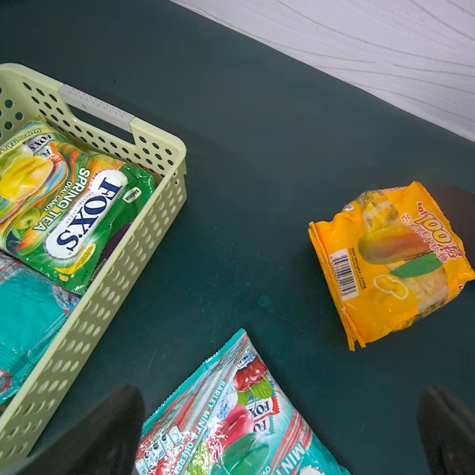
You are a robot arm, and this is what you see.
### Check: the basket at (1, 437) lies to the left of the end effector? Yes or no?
yes

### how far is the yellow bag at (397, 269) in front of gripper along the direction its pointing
21.0 centimetres ahead.

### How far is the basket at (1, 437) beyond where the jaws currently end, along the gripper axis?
5.3 centimetres ahead.

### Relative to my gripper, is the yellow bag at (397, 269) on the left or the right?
Right, that's it.

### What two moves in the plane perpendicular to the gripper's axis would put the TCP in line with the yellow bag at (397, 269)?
You'd move 13.0 centimetres to the right and 8.2 centimetres down.

